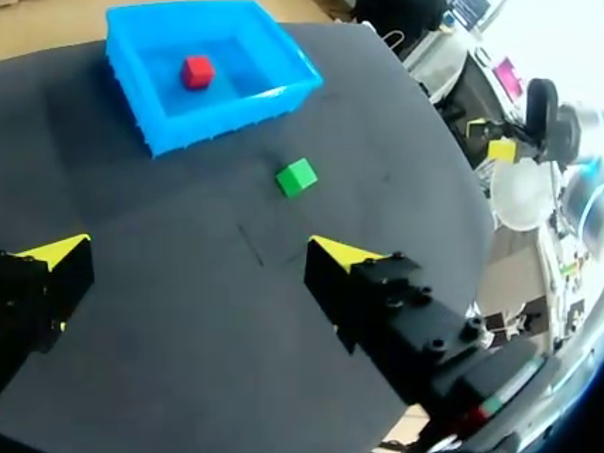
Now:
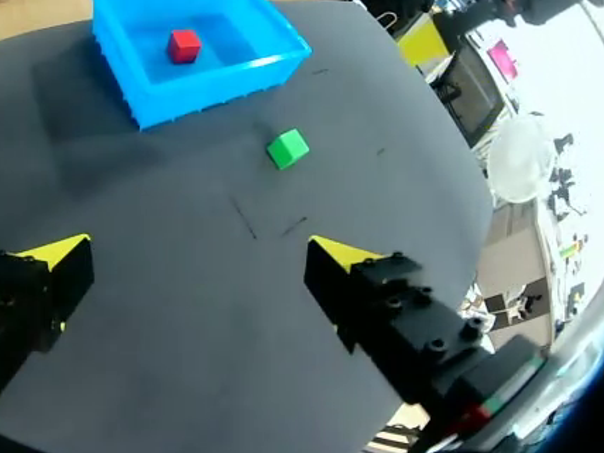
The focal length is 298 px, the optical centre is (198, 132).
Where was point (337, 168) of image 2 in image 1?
[344, 196]
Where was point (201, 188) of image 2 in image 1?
[210, 216]
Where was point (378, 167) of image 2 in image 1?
[384, 194]
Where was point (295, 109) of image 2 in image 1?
[305, 138]
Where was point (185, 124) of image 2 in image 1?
[196, 152]
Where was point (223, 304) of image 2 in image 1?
[229, 328]
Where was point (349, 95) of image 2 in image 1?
[357, 121]
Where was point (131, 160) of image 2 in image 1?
[143, 186]
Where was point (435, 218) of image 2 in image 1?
[437, 243]
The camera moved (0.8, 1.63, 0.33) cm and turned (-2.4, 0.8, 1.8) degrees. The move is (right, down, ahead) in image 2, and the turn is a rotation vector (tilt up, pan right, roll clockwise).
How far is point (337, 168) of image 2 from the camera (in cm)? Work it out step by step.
Match in image 1: (344, 196)
Lens distortion: too large to triangulate
Depth by eye ≈ 35.0 cm
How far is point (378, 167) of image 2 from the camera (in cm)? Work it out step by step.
Match in image 1: (384, 194)
Lens distortion: too large to triangulate
Depth by eye ≈ 37.7 cm
